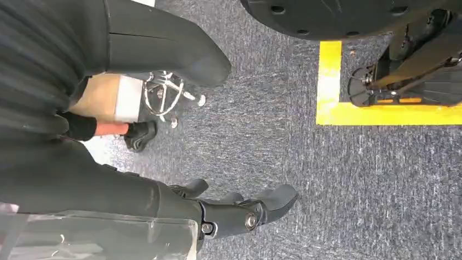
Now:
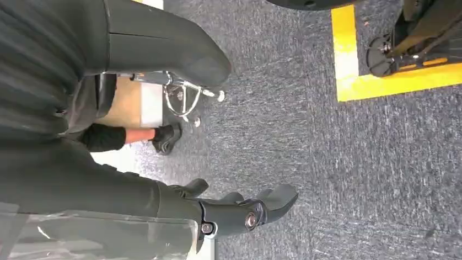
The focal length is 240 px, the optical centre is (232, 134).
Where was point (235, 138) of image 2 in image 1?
[210, 146]
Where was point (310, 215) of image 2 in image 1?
[275, 234]
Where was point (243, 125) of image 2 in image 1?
[220, 134]
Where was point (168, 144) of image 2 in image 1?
[141, 141]
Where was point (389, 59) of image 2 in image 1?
[369, 91]
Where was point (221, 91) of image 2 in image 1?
[202, 96]
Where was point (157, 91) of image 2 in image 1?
[137, 86]
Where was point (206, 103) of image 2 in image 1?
[185, 105]
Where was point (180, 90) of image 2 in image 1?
[160, 88]
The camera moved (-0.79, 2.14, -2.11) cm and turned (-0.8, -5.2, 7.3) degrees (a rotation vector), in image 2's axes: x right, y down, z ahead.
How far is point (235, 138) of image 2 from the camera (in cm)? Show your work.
In image 1: (210, 146)
Lens distortion: small
With the camera's turn undone = (210, 146) rotated by (0.8, 5.2, -7.3) degrees = (233, 144)
Disparity in y = 144 − 138 = 6 px, too small to triangulate
Depth by eye ≈ 103.3 cm
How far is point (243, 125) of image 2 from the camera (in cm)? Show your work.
In image 1: (220, 134)
Lens distortion: small
With the camera's turn undone = (220, 134) rotated by (0.8, 5.2, -7.3) degrees = (242, 131)
Disparity in y = 131 − 125 = 6 px, too small to triangulate
Depth by eye ≈ 99.4 cm
